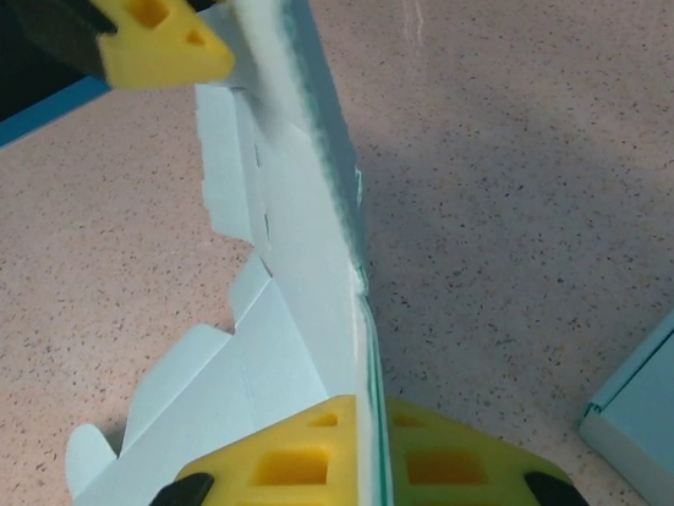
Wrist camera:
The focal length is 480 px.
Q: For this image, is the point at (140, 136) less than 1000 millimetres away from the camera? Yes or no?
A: yes
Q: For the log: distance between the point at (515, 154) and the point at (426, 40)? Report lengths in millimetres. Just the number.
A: 187
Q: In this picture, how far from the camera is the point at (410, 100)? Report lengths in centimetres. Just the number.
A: 42.2
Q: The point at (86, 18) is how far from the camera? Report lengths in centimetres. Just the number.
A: 12.4
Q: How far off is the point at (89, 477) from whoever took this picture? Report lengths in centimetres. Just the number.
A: 29.2
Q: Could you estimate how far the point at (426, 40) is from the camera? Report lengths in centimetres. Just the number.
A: 47.1
